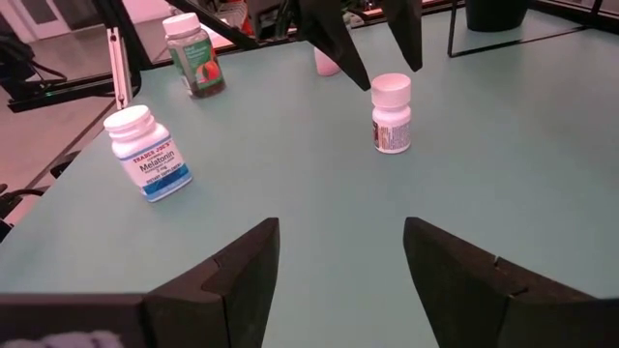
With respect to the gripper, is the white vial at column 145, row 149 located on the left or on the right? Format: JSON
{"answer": "left"}
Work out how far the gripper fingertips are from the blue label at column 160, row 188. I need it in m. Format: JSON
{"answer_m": 0.249}
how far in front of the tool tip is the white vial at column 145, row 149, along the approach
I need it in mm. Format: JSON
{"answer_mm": 175}
